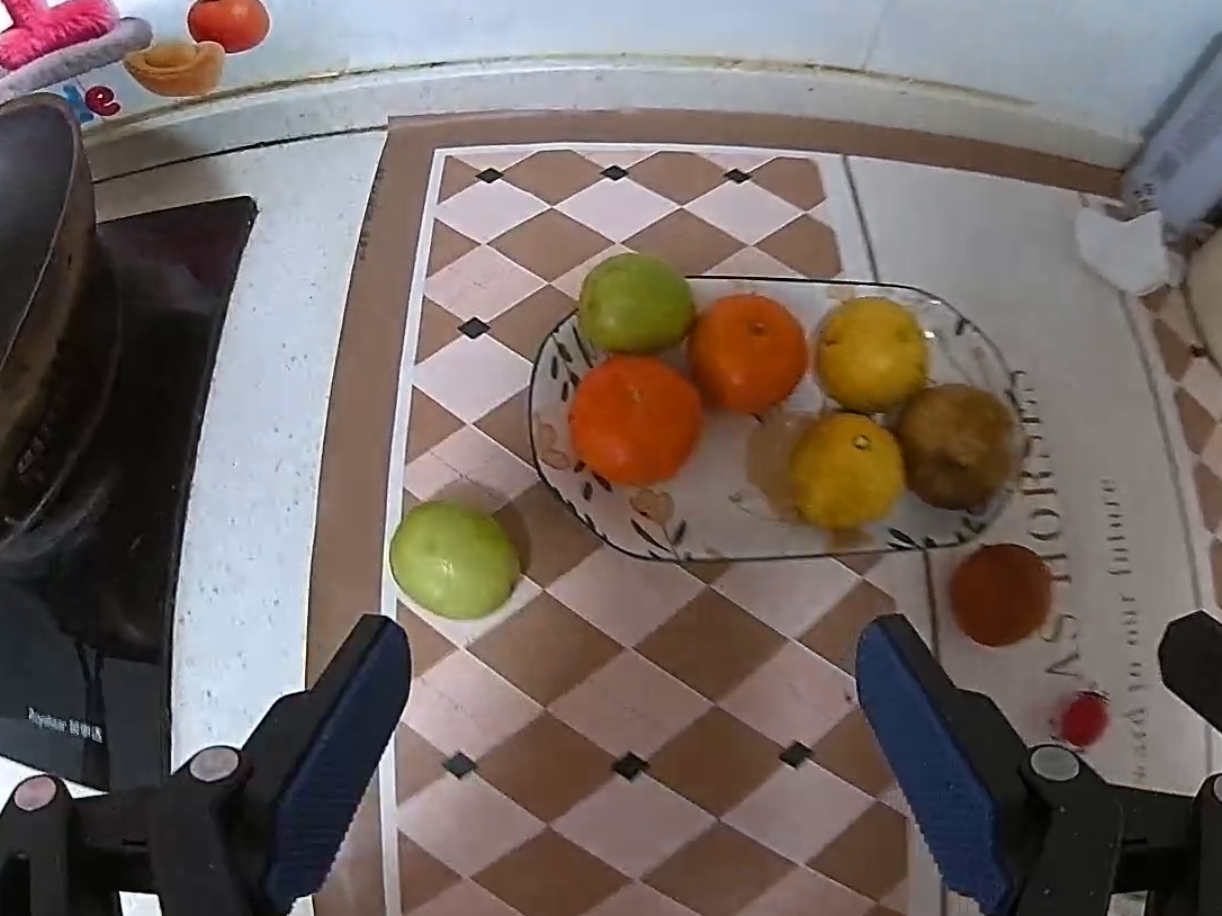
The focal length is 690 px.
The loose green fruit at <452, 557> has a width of 2.4 in.
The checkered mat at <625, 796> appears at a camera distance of 11.8 in.
